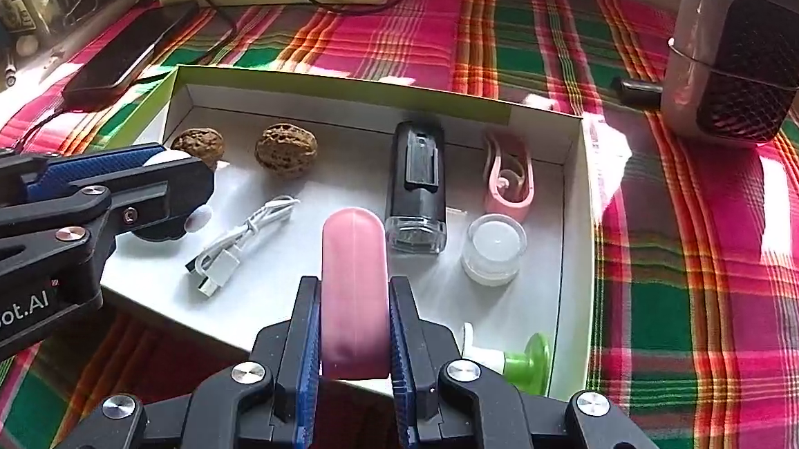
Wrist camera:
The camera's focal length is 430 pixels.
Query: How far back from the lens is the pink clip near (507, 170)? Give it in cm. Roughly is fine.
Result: 19
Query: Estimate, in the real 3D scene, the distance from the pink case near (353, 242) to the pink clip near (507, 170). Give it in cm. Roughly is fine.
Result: 11
